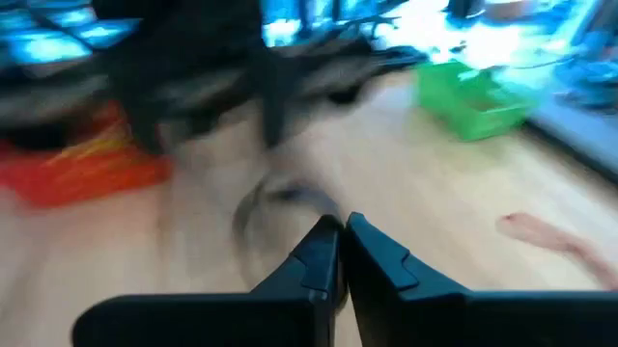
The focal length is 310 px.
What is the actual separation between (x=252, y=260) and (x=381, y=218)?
13.5cm

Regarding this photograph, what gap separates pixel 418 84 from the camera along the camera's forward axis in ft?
1.587

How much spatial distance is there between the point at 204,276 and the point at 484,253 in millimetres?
254

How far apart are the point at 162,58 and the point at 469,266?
0.940ft

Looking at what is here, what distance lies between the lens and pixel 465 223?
12.63 inches

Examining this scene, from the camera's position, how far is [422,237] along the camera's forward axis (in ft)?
0.999

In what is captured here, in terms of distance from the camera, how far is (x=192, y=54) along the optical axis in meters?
0.134

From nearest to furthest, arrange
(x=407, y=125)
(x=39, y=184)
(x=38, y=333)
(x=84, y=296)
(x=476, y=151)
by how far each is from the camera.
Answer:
(x=38, y=333) < (x=84, y=296) < (x=39, y=184) < (x=476, y=151) < (x=407, y=125)

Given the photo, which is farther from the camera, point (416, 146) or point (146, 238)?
point (416, 146)

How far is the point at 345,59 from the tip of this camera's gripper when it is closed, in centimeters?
9.6

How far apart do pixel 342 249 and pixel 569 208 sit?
0.374 m

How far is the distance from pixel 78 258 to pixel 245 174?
0.169 m

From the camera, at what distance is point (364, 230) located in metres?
0.089

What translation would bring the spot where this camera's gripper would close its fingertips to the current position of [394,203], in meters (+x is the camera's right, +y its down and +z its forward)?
(0.075, 0.013, 0.227)

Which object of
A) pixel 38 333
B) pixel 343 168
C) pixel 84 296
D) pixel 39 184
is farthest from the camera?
pixel 343 168

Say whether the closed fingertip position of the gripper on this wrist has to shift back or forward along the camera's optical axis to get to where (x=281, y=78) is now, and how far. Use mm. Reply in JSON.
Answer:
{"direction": "forward", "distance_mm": 20}

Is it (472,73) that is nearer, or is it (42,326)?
(42,326)

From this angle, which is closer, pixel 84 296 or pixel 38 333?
pixel 38 333

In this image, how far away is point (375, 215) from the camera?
0.322 metres

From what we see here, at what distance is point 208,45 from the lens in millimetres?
136

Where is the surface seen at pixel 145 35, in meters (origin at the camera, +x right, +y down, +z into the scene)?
(-0.069, -0.057, 0.127)

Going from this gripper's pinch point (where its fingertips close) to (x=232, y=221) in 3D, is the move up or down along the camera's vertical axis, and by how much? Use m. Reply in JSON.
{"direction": "down", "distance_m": 0.027}

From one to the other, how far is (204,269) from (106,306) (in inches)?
9.80

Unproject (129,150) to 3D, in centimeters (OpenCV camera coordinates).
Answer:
(-17.5, -2.2, 29.5)

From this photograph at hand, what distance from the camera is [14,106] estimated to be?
0.121 m

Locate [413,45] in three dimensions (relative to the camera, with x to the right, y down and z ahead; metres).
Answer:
(0.210, -0.273, 0.661)

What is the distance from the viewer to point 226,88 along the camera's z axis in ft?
0.475
